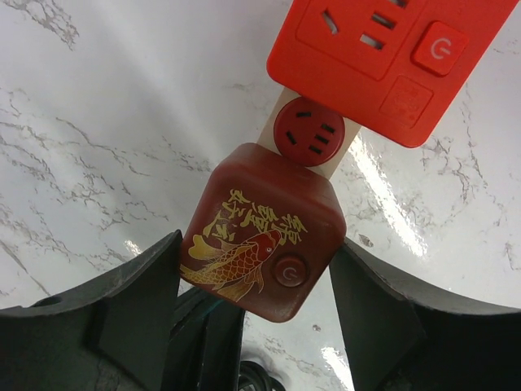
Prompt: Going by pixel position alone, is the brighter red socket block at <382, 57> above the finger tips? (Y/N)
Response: Y.

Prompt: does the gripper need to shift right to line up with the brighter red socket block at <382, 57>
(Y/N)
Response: Y.

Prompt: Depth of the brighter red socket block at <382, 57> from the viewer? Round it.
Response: Roughly 0.10 metres.

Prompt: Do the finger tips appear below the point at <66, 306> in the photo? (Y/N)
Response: N.

